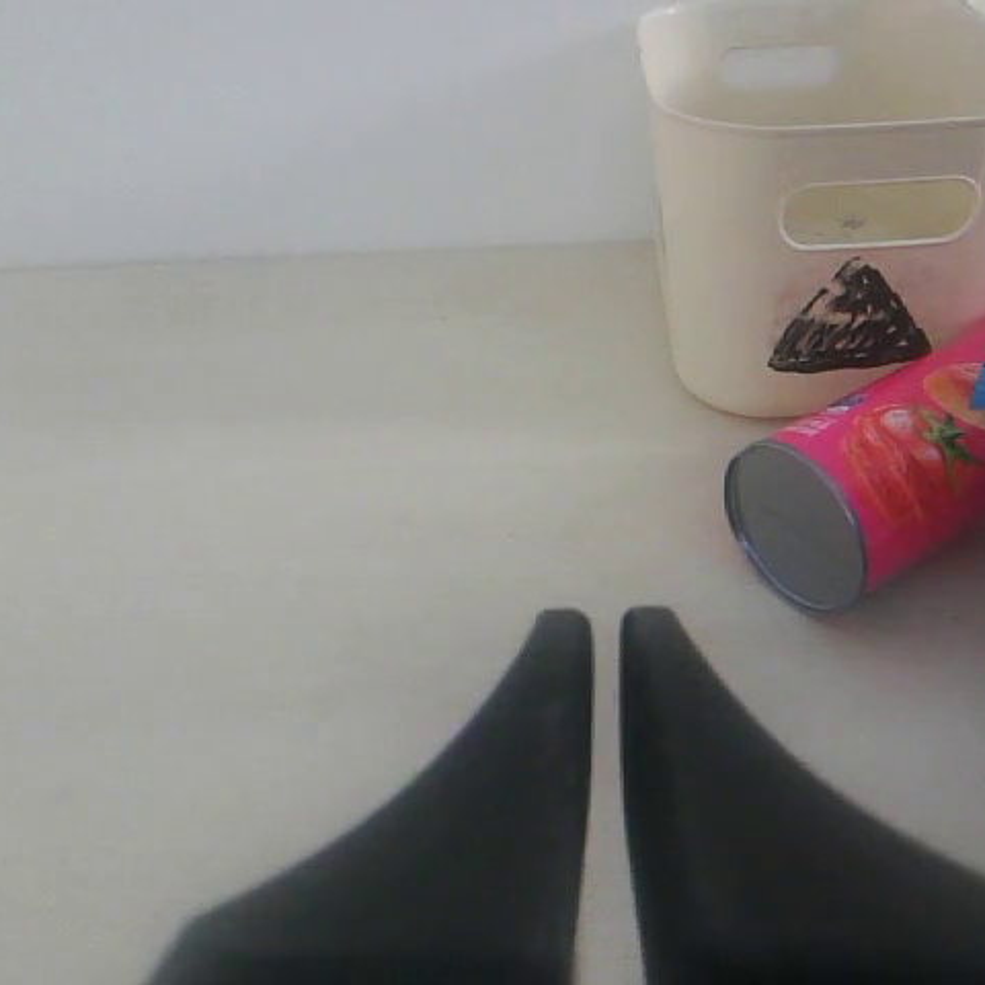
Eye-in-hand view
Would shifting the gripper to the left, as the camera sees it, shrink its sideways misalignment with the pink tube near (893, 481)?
No.

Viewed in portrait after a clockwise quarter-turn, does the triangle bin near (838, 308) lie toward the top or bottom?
Bottom.

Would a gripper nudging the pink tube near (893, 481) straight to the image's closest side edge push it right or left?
Right.

